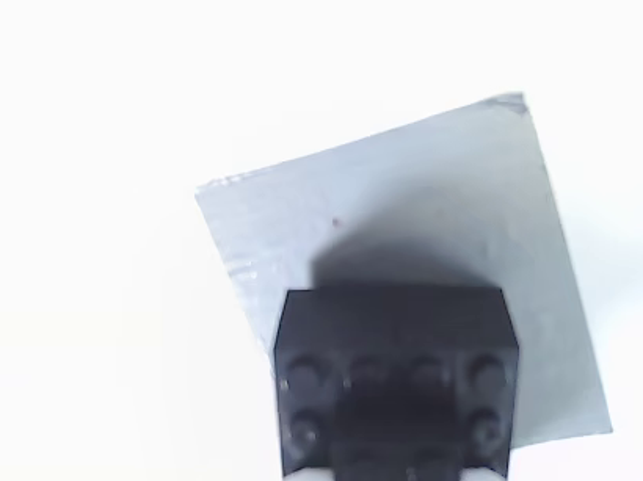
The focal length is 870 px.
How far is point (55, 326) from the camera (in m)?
0.143
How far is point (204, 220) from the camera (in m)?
0.130
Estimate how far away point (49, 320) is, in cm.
14.3
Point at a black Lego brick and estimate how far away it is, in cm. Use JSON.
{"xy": [394, 378], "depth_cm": 11.1}
